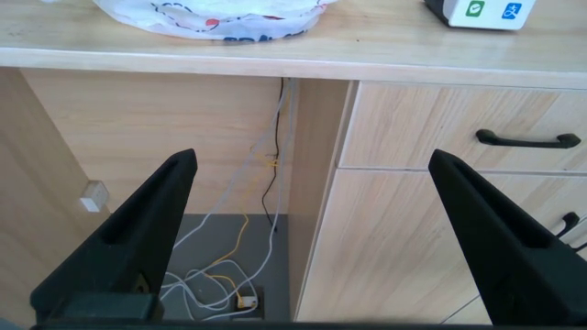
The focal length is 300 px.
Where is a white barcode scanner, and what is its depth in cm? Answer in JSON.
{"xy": [478, 14], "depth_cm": 34.0}
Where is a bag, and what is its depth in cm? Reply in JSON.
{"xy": [221, 19], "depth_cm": 28.9}
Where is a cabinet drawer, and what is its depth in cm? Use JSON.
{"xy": [413, 119], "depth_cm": 34.5}
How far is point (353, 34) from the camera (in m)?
0.329
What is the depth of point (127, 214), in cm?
8.9
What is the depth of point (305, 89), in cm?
65.6
